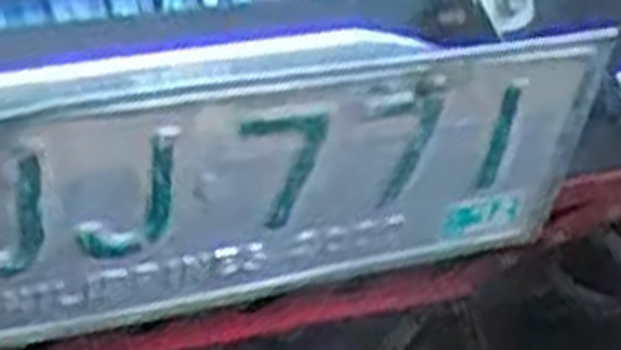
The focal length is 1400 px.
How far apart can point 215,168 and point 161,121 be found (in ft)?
0.124

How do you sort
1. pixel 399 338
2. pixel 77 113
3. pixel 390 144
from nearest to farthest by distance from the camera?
1. pixel 77 113
2. pixel 390 144
3. pixel 399 338

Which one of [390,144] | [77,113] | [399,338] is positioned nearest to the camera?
[77,113]

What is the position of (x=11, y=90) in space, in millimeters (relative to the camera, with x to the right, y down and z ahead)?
(-128, -36, 600)

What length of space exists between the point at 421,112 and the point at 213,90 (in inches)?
3.98

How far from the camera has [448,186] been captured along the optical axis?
2.275ft

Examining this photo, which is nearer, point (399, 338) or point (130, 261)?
point (130, 261)

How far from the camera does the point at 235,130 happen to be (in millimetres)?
616

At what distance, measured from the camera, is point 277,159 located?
0.632 metres

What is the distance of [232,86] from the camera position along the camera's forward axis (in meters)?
0.611

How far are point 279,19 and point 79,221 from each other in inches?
4.96

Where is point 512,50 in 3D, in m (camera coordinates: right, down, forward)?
(0.091, -0.056, 0.638)

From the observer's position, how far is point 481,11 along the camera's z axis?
2.208 feet

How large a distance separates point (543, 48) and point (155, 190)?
0.617 ft

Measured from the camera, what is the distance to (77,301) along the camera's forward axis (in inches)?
26.03

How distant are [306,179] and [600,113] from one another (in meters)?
0.154

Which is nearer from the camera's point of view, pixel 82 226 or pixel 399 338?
pixel 82 226

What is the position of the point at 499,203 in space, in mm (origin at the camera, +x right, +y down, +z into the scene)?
(97, 14, 717)

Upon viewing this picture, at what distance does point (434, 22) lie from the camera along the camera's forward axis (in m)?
0.662

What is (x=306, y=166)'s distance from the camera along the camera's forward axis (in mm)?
642

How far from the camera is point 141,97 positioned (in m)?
0.594

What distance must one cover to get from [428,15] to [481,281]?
50.4 centimetres

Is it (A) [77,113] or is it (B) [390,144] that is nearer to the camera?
(A) [77,113]
